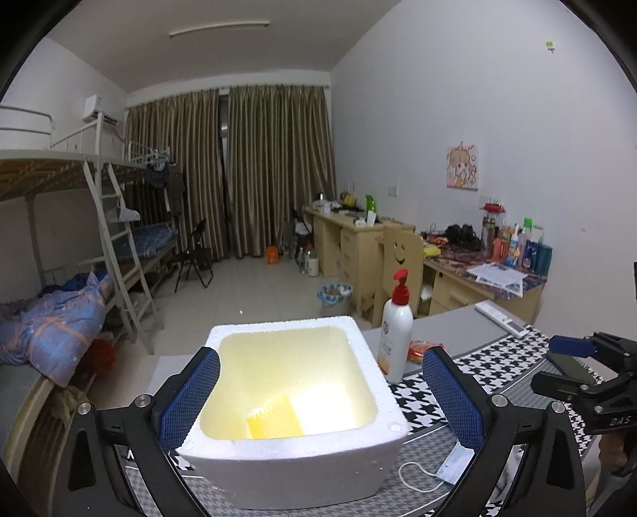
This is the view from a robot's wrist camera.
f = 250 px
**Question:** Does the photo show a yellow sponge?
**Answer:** Yes

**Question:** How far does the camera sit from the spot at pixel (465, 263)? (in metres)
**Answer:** 1.00m

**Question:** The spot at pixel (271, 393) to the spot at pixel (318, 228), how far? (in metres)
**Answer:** 2.64m

